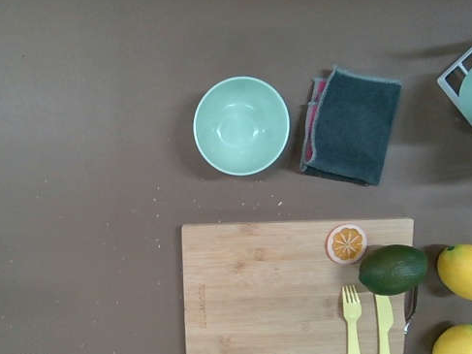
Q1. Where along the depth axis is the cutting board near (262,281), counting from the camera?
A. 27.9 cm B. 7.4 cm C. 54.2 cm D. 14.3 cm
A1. C. 54.2 cm

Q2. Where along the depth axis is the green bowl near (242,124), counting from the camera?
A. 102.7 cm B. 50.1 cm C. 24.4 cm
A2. B. 50.1 cm

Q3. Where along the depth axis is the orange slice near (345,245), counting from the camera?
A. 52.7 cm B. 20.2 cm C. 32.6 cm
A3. A. 52.7 cm

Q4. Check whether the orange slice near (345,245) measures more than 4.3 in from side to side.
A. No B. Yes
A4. A. No

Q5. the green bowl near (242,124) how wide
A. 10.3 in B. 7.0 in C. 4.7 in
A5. C. 4.7 in

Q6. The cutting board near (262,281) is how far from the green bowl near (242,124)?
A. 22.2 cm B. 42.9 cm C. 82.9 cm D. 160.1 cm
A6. A. 22.2 cm

